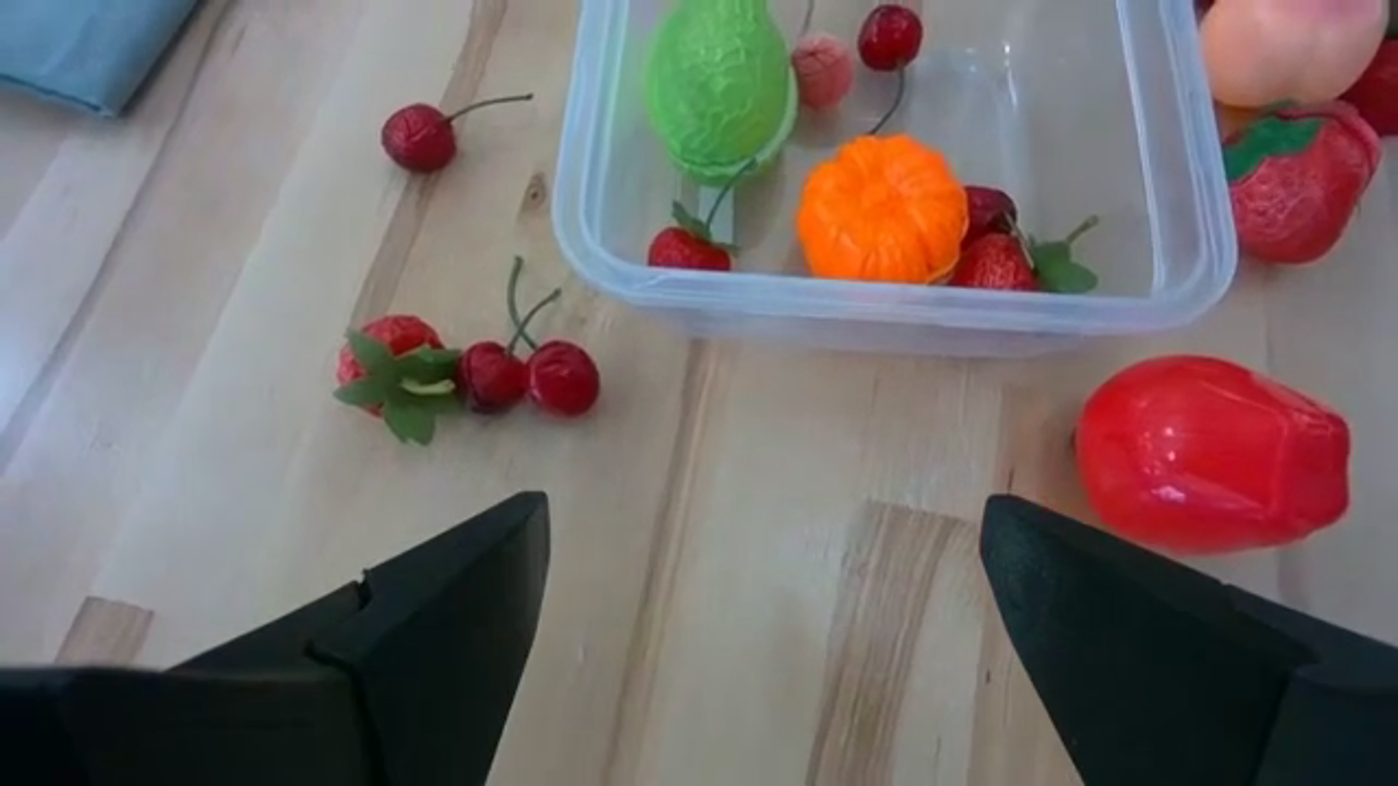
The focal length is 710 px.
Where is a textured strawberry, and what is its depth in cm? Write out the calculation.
Location: (1302, 156)
Edge pixels: (1296, 110), (1317, 259)
Size in pixels = √((1317 - 1296)² + (259 - 110)²) = 150 px
True size ≈ 4.8 cm
Depth = focal length × true size / size in pixels = 710 × 4.8 / 150 = 22.7 cm
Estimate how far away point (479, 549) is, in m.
0.08
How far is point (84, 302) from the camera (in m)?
0.24
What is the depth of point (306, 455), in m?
0.22
